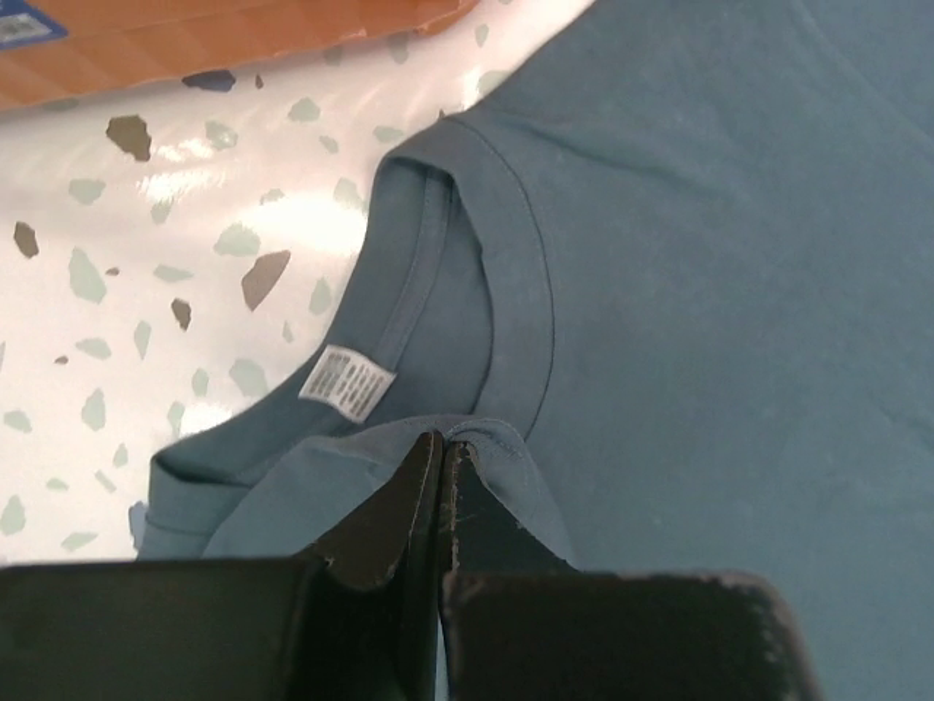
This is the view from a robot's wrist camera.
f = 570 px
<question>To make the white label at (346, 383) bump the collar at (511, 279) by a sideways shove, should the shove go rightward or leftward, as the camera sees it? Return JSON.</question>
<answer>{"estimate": "rightward"}</answer>
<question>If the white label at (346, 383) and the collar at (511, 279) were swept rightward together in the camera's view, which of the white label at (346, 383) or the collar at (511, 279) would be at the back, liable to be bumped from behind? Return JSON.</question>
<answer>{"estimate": "the white label"}</answer>
